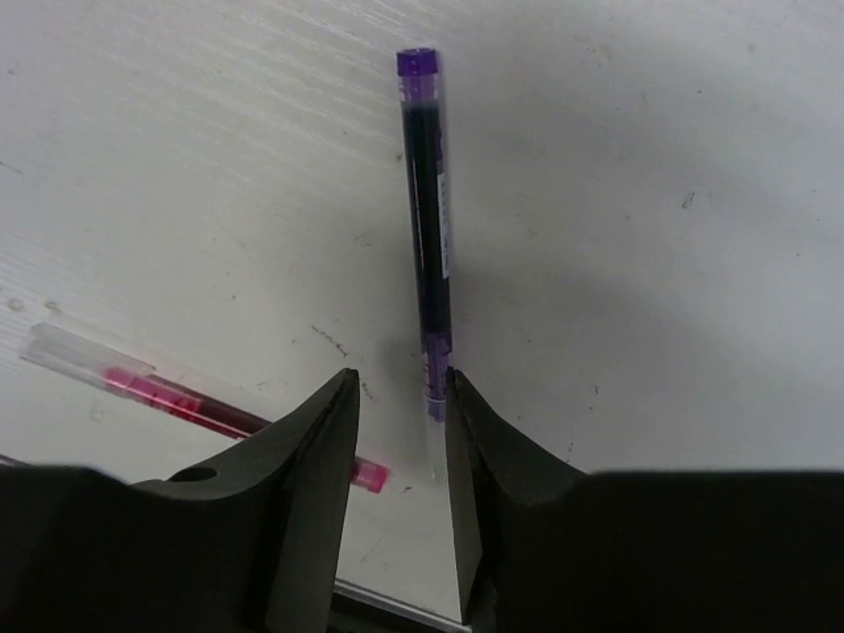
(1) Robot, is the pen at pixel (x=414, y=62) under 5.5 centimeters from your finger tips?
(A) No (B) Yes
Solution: (A) No
